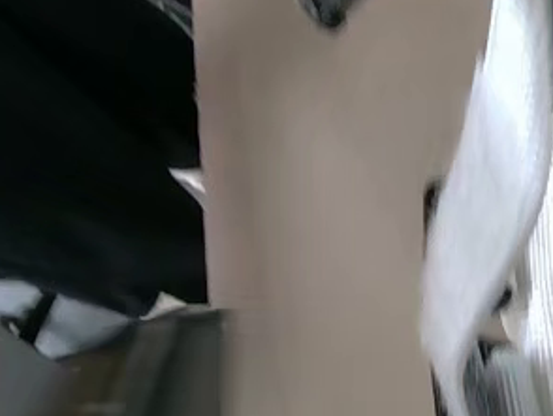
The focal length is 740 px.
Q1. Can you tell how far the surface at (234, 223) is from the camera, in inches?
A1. 9.9 in.

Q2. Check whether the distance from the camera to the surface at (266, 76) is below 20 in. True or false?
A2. True.

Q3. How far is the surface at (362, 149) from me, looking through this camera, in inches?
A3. 8.5 in.

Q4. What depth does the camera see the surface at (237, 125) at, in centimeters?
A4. 27.0 cm.

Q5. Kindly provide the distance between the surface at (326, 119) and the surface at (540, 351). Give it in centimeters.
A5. 13.3 cm.

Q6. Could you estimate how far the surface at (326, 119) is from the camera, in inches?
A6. 9.2 in.

